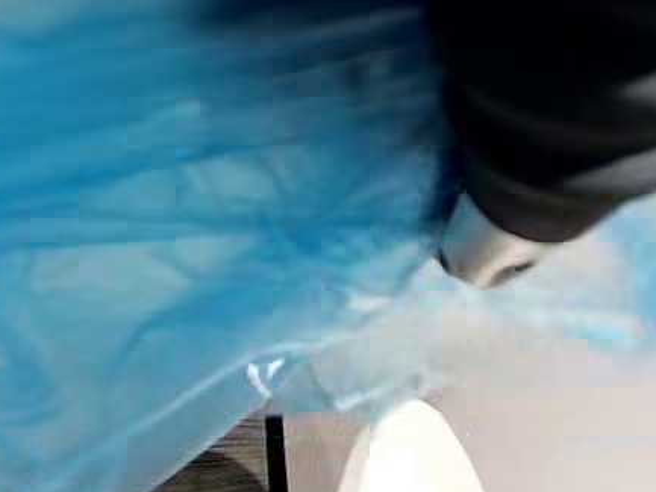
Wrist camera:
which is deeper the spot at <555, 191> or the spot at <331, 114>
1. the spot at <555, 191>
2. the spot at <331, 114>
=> 2.
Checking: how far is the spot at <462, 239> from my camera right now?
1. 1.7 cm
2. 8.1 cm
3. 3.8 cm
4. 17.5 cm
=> 2.
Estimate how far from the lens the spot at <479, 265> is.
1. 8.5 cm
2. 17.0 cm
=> 1.
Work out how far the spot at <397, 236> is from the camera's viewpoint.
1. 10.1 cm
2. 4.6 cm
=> 1.
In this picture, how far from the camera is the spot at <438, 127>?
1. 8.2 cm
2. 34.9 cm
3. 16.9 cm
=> 1.
